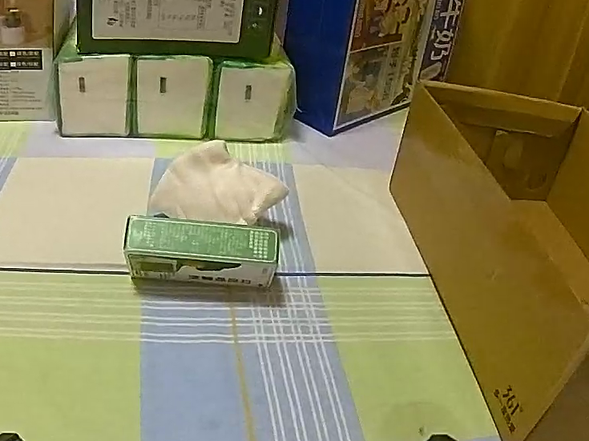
If a sorter got both items wrong, which would it have put in the 'large' bin: the slim green box at (168, 250) or the cardboard box at (480, 185)?

the slim green box

If claim one is that the slim green box at (168, 250) is narrower than the cardboard box at (480, 185) and claim two is that the slim green box at (168, 250) is wider than the cardboard box at (480, 185), which is accurate, claim two or claim one?

claim one

